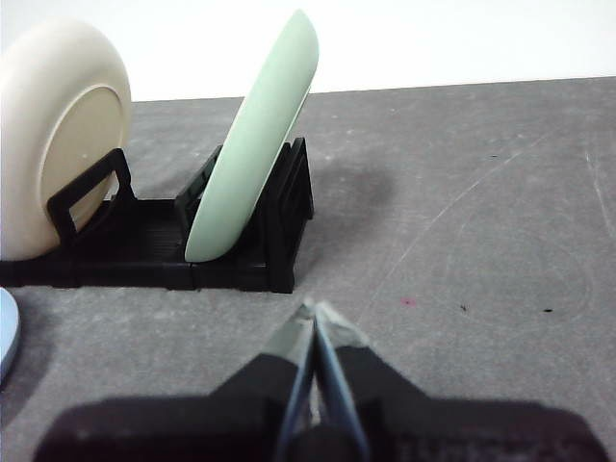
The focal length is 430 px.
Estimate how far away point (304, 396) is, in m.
0.106
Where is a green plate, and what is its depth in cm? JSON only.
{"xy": [256, 135], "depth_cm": 24.2}
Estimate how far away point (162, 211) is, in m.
0.427
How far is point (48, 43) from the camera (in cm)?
27.8
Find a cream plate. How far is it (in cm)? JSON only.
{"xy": [59, 145], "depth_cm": 30.8}
